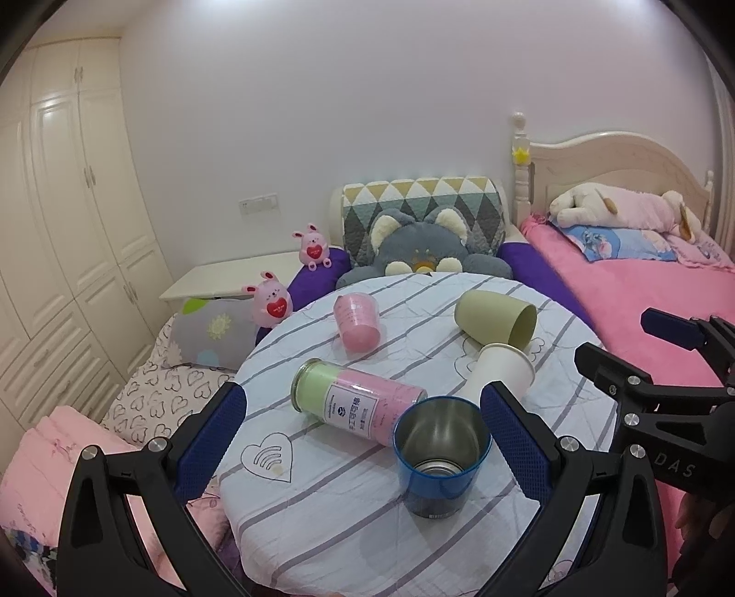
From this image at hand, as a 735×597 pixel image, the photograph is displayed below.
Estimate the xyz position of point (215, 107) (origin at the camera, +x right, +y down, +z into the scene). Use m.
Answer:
(-0.738, -0.984, 1.035)

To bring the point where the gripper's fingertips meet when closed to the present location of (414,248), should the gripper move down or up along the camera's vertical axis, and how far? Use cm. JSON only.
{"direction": "up", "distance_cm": 22.2}

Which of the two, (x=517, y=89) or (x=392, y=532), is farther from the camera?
(x=517, y=89)

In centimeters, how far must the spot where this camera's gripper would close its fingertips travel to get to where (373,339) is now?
25.3

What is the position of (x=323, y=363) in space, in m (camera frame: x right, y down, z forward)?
(-0.041, 0.066, 0.303)

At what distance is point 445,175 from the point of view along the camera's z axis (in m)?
1.106

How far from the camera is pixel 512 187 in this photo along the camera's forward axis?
1066 mm

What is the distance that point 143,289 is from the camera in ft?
4.847

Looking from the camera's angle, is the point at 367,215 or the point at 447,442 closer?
the point at 447,442

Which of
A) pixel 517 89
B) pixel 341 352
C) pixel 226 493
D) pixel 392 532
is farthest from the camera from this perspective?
pixel 517 89

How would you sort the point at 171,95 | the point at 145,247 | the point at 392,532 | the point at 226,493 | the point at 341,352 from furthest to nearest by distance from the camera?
1. the point at 145,247
2. the point at 171,95
3. the point at 341,352
4. the point at 226,493
5. the point at 392,532

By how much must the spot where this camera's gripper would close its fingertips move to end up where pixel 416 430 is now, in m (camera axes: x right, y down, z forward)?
(0.040, 0.058, 0.058)

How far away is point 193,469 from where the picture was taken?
6.4cm

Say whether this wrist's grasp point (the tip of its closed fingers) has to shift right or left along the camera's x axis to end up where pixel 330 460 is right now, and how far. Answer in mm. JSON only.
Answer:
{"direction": "left", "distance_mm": 31}

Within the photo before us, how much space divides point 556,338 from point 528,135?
1060 millimetres

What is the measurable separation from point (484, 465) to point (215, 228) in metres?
1.668

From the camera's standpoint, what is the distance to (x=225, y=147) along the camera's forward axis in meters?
1.162

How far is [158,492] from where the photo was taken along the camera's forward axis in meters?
0.045

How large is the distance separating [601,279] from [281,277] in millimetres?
1261

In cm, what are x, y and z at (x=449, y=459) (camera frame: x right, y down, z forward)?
(7.2, 12.9, 19.9)

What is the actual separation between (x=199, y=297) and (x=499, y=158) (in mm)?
1556

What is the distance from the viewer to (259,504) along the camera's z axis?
21.4 cm

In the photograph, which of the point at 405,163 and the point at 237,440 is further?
the point at 405,163

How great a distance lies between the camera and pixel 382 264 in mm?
997

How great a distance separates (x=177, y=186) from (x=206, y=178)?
0.810 feet

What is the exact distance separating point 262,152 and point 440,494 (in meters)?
1.422

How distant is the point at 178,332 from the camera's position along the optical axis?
108.8cm
